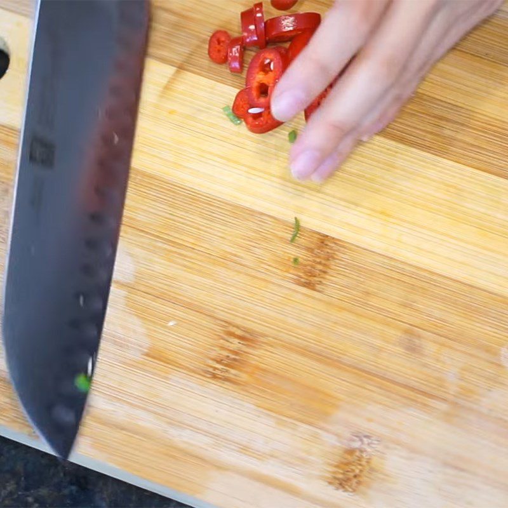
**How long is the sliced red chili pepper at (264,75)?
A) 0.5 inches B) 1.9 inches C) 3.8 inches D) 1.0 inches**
D

